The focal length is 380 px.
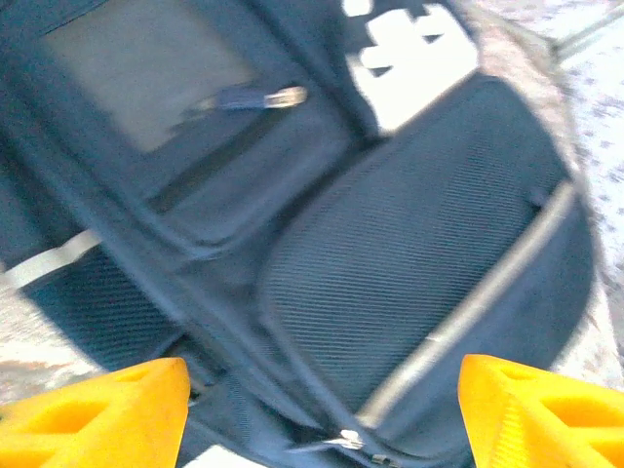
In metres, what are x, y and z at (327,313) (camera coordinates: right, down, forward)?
(0.005, 0.041, 0.201)

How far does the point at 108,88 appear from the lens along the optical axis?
0.653 ft

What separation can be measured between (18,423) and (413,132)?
0.735 feet

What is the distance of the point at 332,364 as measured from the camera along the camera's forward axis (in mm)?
197

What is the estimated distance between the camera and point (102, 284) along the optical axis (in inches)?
8.13

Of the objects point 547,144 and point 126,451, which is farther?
point 547,144

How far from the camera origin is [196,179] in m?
0.20

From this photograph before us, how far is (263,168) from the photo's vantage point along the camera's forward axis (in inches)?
8.07

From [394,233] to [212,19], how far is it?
0.17 meters

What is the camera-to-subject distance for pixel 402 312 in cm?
21.3

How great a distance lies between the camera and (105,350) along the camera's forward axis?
0.657ft

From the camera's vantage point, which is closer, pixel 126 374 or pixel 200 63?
pixel 126 374

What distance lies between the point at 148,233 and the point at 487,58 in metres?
0.52

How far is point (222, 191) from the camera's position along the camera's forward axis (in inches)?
7.76

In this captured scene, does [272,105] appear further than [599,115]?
No

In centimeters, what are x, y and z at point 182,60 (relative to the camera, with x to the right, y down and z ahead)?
(-7.6, -9.8, 21.5)

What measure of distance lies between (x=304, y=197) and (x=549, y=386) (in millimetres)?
154
